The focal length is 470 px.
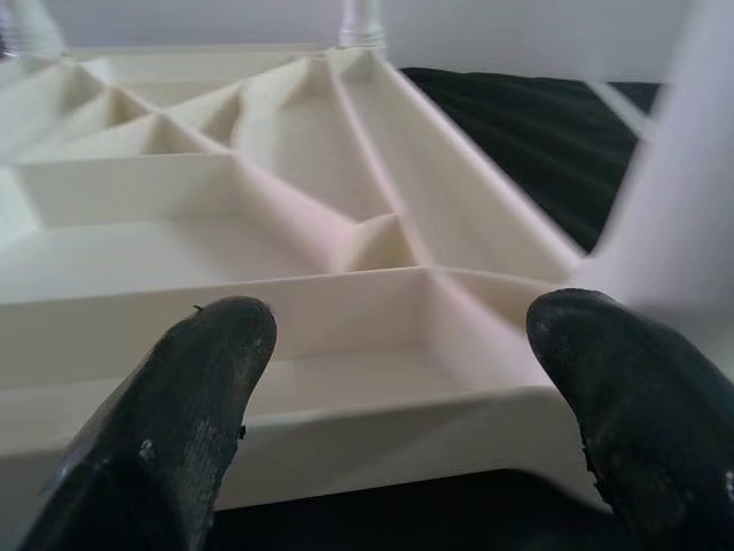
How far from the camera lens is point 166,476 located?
59mm

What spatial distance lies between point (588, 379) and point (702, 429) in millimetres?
21

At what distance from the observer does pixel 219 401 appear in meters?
0.071

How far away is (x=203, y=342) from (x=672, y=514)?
7.0 cm

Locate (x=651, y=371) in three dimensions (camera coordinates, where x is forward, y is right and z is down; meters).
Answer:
(0.068, 0.042, 0.015)

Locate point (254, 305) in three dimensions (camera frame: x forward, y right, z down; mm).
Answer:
(95, -23, 7)

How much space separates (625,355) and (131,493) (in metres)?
0.072

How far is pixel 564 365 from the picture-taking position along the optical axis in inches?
3.39

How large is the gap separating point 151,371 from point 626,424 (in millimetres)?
70

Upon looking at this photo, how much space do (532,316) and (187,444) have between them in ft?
0.230

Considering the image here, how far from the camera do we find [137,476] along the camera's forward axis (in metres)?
0.057

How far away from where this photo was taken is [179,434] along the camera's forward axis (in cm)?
6.2

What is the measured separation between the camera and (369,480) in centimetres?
11.4

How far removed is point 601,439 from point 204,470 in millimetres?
61

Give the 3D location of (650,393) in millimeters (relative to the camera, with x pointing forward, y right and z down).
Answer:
(67, 41, 18)

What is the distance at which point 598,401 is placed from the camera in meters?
0.076

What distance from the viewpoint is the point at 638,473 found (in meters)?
0.066

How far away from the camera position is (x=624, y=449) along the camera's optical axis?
0.068m
